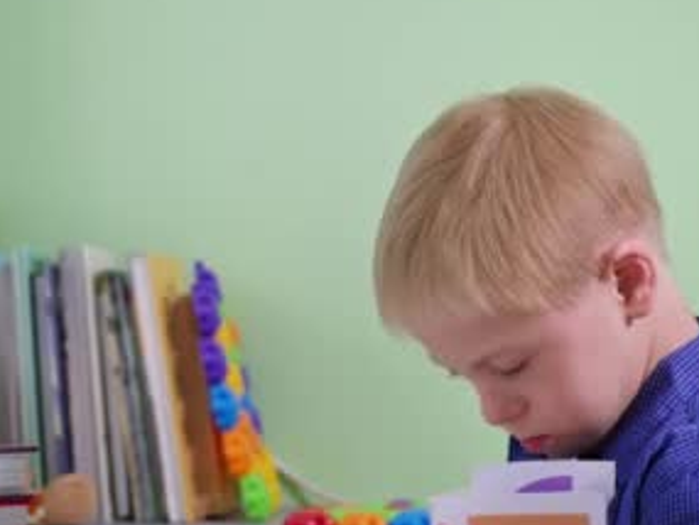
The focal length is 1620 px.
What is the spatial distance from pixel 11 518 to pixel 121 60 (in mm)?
1214

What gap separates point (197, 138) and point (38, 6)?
11.2 inches

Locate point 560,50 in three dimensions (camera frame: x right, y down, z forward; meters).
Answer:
(0.28, -0.28, 2.14)

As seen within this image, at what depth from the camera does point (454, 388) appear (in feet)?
6.93

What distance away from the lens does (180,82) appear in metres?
2.20

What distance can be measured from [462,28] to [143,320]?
1.91 feet

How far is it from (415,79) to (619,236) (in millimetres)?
1035

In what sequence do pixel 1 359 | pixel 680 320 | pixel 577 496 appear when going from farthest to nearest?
pixel 1 359 > pixel 680 320 > pixel 577 496

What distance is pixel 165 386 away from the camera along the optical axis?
6.47 feet

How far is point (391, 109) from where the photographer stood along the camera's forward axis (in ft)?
7.07

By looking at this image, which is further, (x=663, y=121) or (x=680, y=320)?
(x=663, y=121)

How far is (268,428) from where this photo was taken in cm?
214

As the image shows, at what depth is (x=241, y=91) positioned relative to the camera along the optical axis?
86.1 inches

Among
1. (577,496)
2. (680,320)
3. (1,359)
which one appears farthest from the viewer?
(1,359)

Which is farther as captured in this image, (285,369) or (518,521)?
(285,369)

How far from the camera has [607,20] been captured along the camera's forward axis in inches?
84.1

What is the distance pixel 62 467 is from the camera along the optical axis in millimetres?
1961

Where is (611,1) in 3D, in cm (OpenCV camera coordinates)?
(34, -34, 214)

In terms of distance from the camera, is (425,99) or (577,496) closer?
(577,496)

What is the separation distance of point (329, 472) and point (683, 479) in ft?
3.80

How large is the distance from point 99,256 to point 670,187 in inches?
29.0

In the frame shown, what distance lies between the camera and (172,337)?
2.02 m

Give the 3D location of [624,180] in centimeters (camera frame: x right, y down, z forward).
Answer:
(20, -6, 117)
